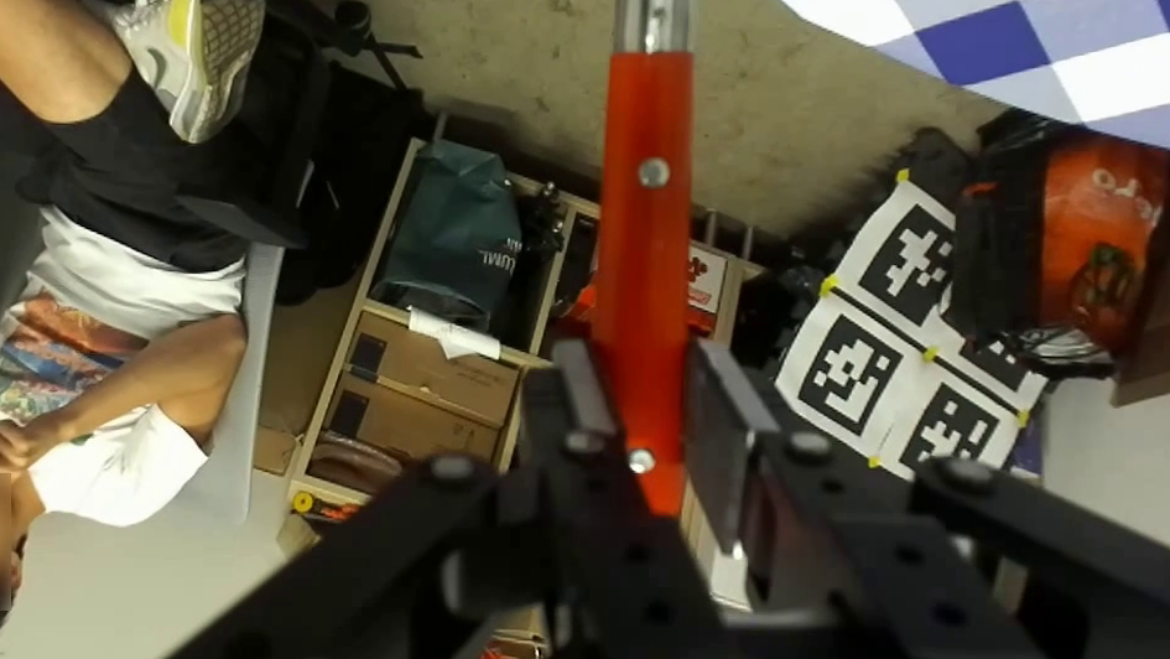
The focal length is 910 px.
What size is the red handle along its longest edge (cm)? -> I'd guess 6.8cm.
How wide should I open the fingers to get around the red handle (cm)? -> Probably around 1.6cm.
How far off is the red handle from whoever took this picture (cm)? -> 15.5cm from the camera.
